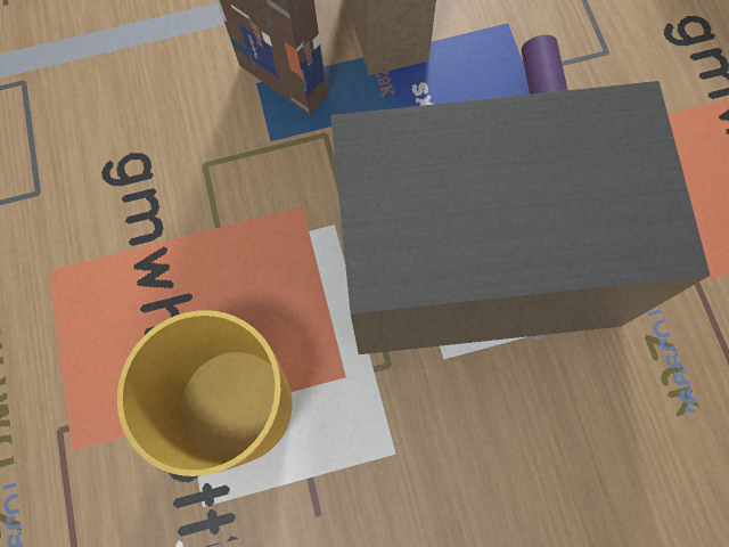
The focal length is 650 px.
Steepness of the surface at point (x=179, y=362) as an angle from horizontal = 86 degrees
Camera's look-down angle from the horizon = 74 degrees
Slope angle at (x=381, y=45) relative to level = 90 degrees
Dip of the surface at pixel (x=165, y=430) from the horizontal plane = 86 degrees
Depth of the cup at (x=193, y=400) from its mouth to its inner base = 5.8 centimetres
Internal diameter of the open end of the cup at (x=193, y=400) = 5.4 centimetres
